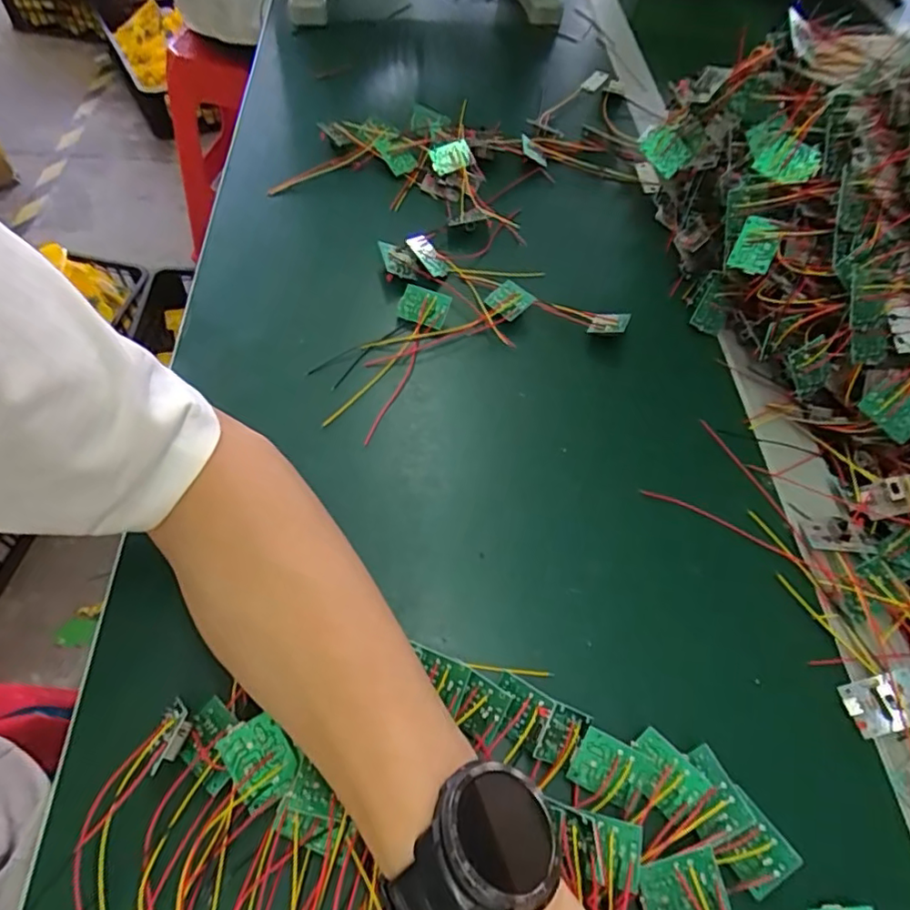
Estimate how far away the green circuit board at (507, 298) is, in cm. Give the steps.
Edges: (494, 315), (522, 287)
Physical size ≈ 2.9 cm
Apparent size = √((522 − 494)² + (315 − 287)²) = 40 px
Focal length ≈ 580 px
Depth = focal length × physical size / apparent size = 580 × 2.9 / 40 = 42.0 cm
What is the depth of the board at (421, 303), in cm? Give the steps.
Edges: (399, 301), (447, 315)
Physical size ≈ 3.7 cm
Apparent size = √((447 − 399)² + (315 − 301)²) = 50 px
Depth = focal length × physical size / apparent size = 580 × 3.7 / 50 = 42.9 cm
